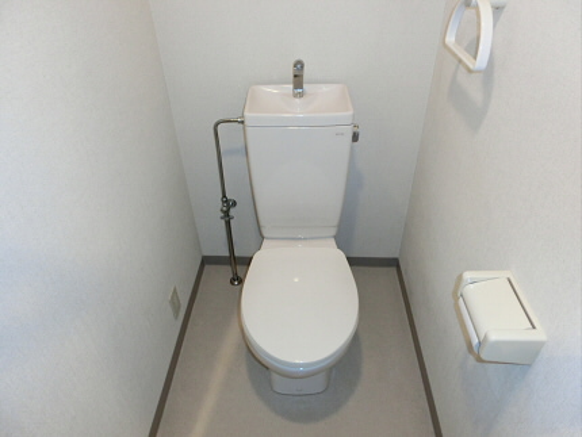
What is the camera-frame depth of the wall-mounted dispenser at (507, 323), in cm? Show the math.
Edge pixels: (502, 270), (502, 363)
True size across the line of sight ≈ 18.5 cm
Apparent size = 363 - 270 = 93 px
Focal length ≈ 400 px
Depth = focal length · true size / apparent size = 400 · 18.5 / 93 = 79.6 cm
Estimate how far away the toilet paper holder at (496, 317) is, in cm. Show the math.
Edge pixels: (501, 271), (501, 363)
True size across the line of sight ≈ 18.4 cm
Apparent size = 363 - 271 = 92 px
Depth = focal length · true size / apparent size = 400 · 18.4 / 92 = 80.0 cm
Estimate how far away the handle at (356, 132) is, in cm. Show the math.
Edge pixels: (356, 124), (355, 142)
True size across the line of sight ≈ 6.1 cm
Apparent size = √((356 - 355)² + (142 - 124)²) = 18 px
Depth = focal length · true size / apparent size = 400 · 6.1 / 18 = 135.6 cm
